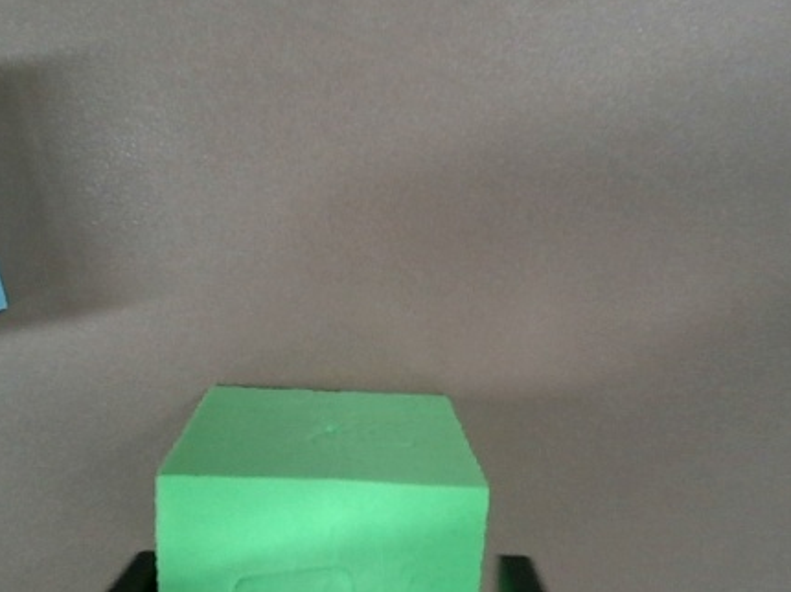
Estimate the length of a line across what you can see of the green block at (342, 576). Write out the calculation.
True span ≈ 5.8 cm
Endpoints: (158, 571), (478, 580)
Span in pixels = sqrt((478 - 158)^2 + (580 - 571)^2) = 320 px
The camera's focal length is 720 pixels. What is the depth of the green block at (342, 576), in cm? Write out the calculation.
Depth = focal length * true span / span in pixels = 720 * 5.8 / 320 = 13.1 cm
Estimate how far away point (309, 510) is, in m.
0.128
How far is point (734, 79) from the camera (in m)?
0.173
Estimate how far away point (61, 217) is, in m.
0.174
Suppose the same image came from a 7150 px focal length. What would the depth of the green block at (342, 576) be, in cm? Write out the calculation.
Depth = focal length * true span / span in pixels = 7150 * 5.8 / 320 = 129.6 cm
